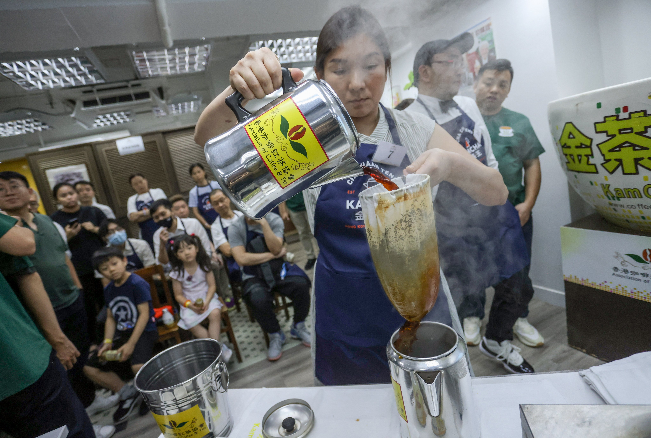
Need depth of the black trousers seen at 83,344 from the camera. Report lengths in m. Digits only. 2.313
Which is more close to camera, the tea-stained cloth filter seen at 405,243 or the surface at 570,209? tea-stained cloth filter seen at 405,243
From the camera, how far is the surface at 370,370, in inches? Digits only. 43.4
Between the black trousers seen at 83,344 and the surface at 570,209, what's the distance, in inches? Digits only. 117.8
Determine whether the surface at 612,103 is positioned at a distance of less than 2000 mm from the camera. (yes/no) Yes
